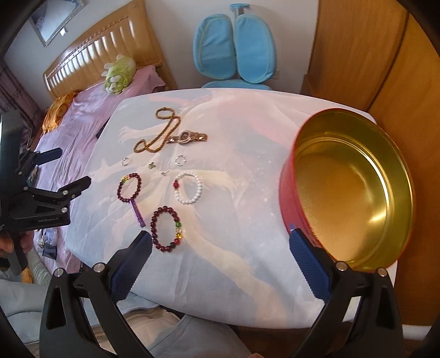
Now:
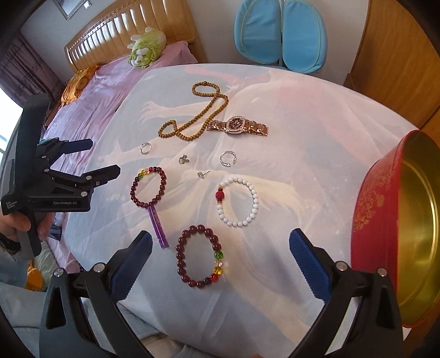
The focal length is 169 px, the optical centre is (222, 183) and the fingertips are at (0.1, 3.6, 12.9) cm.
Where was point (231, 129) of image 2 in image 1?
[181, 140]
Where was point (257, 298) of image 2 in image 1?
[210, 255]
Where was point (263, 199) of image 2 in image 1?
[205, 183]
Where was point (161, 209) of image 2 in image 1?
[138, 201]
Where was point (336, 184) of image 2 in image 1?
[260, 166]
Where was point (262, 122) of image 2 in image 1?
[203, 132]
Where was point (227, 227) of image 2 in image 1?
[182, 204]
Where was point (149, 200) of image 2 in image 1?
[130, 196]
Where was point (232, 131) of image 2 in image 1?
[182, 142]
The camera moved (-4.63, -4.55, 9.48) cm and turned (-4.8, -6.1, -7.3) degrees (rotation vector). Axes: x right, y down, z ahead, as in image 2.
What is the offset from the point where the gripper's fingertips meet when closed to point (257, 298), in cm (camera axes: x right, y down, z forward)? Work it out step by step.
Match in image 1: (210, 255)
Lens distortion: too large to triangulate
Depth ≈ 16.1 cm
Right of the camera ≈ 4.1 cm
Down from the camera ≈ 13.5 cm
Offset = (right, down, depth) − fingertips = (4.1, 13.5, 16.1) − (0.1, 3.6, 12.9) = (4.0, 9.9, 3.2) cm
Between the fingers? no
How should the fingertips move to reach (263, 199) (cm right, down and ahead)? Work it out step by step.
Match in image 1: (205, 183)
Lens distortion: small
Without the rotation = (205, 183) rotated by (4.8, 6.1, 7.3) degrees = (224, 168)
Shift in x = 224 − 263 = -39 px
Pixels from centre = 224 − 222 = 2 px
Depth = (focal length × move right − pixels from centre × move ahead) ÷ shift = (169 × (-4.63) − 2 × 9.48) ÷ (-39) = (-782.47 − 18.96) ÷ (-39) = -801.43 ÷ (-39) = 20.5 cm
Right of the camera = (x − centre x) × depth ÷ focal length = (263 − 222) × 20.5 ÷ 169 = 5.0 cm
Down from the camera = (y − centre y) × depth ÷ focal length = (199 − 183) × 20.5 ÷ 169 = 1.9 cm
Offset = (right, down, depth) − fingertips = (5.0, 1.9, 20.5) − (0.1, 3.6, 12.9) = (4.9, -1.7, 7.6) cm
Between the fingers? no
